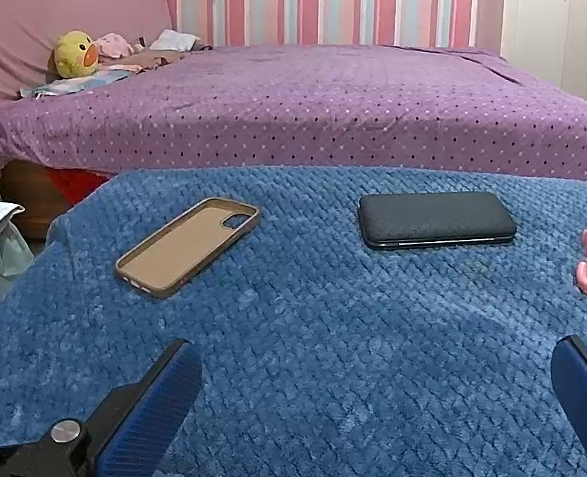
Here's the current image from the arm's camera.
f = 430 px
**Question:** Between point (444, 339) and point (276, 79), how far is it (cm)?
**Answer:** ~117.0 cm

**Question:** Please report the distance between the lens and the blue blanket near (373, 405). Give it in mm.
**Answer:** ~241 mm

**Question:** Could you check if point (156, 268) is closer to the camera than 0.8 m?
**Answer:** yes

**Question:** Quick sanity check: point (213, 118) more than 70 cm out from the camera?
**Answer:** yes

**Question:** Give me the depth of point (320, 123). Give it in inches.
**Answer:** ~39.7 in

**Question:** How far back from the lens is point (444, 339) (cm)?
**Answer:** ~28.3 cm

